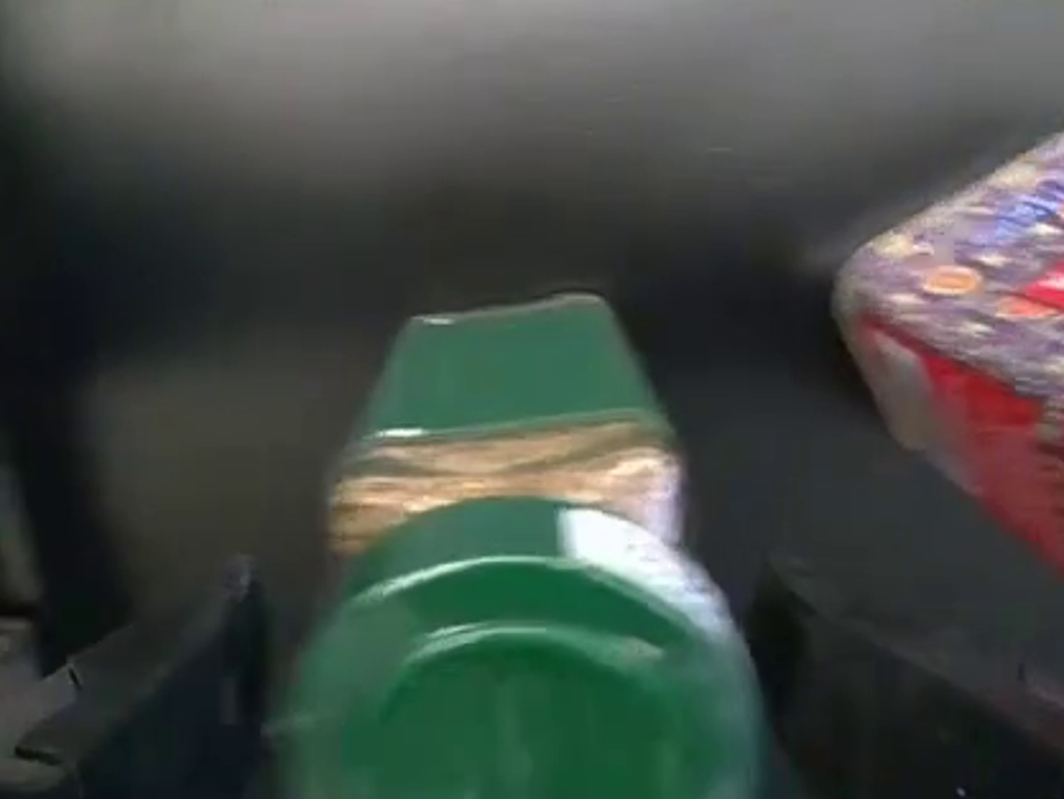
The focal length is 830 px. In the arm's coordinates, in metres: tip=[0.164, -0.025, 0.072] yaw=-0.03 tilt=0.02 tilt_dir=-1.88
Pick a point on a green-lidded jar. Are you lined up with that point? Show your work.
Green-lidded jar: pixel (514, 654)
Spot straight below the gripper: (507, 601)
Offset right in the picture ≈ -0.002 m
Offset up in the picture ≈ 0.013 m (measured in the arm's xy plane; from this camera angle, the point appears below the landing spot)
Picture right, in the arm's axes = (cos(yaw), sin(yaw)) = (cos(-0.03), sin(-0.03)) = (1.000, -0.030)
Picture up, in the arm's axes = (-sin(yaw), cos(yaw)) = (0.030, 1.000)
Move = offset right · picture right + offset up · picture up = -0.002 · (1.000, -0.030) + 0.013 · (0.030, 1.000) = (-0.002, 0.013) m
New position = tip + move = (0.164, -0.025) + (-0.002, 0.013) = (0.162, -0.012) m
Length of the move = √((-0.002)² + 0.013²) = 0.013 m
Lined up (within 0.02 m)? 0.013 < 0.02, so yes
